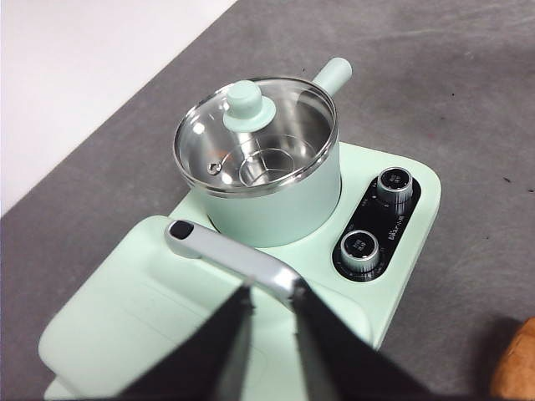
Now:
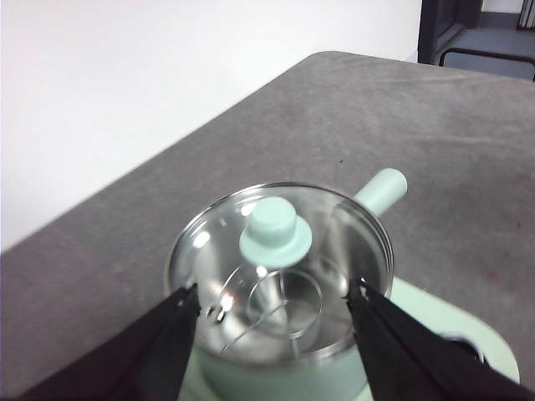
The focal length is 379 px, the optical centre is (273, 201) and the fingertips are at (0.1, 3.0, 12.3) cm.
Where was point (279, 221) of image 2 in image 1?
[248, 95]
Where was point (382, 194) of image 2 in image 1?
[332, 78]
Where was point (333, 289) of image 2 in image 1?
[300, 155]
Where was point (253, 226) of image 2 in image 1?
[230, 103]
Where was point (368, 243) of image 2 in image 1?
[319, 111]
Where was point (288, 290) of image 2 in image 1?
[269, 165]
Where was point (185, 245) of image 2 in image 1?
[187, 130]
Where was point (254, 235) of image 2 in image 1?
[232, 111]
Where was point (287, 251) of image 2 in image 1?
[257, 119]
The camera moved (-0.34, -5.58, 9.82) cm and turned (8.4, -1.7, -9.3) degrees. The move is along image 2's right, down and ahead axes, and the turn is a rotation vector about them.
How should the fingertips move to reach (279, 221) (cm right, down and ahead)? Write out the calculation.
In image 1: (248, 95)
Lens distortion: small
Without the rotation = (248, 95) rotated by (-8.4, 1.7, 9.3) degrees = (272, 151)
Disparity in y = 151 − 221 = -70 px
Pixels from centre = 151 − 201 = -50 px
Depth = (focal length × move down − pixels from centre × move ahead) / disparity = (379 × (-5.58) − (-50) × 9.82) / (-70) = (-2114.82 − (-491)) / (-70) = -1623.82 / (-70) = 23.2 cm
Right of the camera = (x − centre x) × depth / focal length = (279 − 273) × 23.2 / 379 = 0.4 cm
Down from the camera = (y − centre y) × depth / focal length = (221 − 201) × 23.2 / 379 = 1.2 cm
Offset = (right, down, depth) − fingertips = (0.4, 1.2, 23.2) − (0.1, 3.0, 12.3) = (0.3, -1.8, 10.9) cm
Is that point where the fingertips would close? no
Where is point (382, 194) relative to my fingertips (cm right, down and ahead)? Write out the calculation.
In image 1: (332, 78)
Lens distortion: small
Without the rotation = (332, 78) rotated by (-8.4, 1.7, 9.3) degrees = (356, 148)
Disparity in y = 148 − 194 = -46 px
Pixels from centre = 148 − 201 = -53 px
Depth = (focal length × move down − pixels from centre × move ahead) / disparity = (379 × (-5.58) − (-53) × 9.82) / (-46) = (-2114.82 − (-520.46)) / (-46) = -1594.36 / (-46) = 34.7 cm
Right of the camera = (x − centre x) × depth / focal length = (382 − 273) × 34.7 / 379 = 10.0 cm
Down from the camera = (y − centre y) × depth / focal length = (194 − 201) × 34.7 / 379 = -0.6 cm
Offset = (right, down, depth) − fingertips = (10.0, -0.6, 34.7) − (0.1, 3.0, 12.3) = (9.9, -3.6, 22.4) cm
Is that point where the fingertips would close? no
